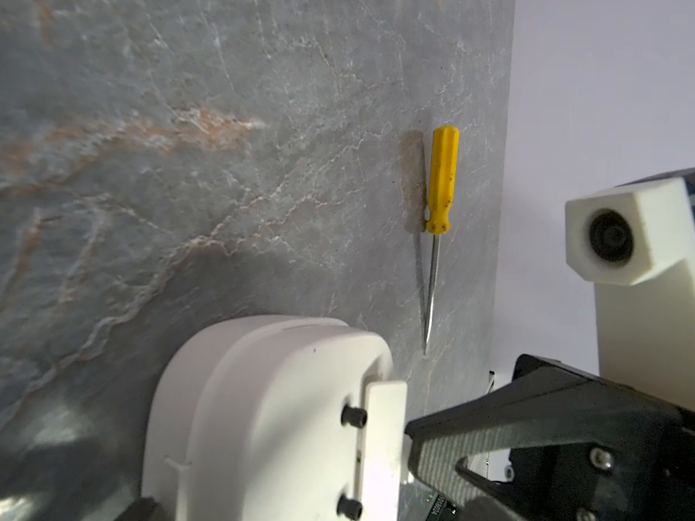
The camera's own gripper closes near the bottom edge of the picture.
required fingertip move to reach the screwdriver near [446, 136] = 9.3 centimeters to the right; 6.2 centimeters up; 21.4 centimeters forward
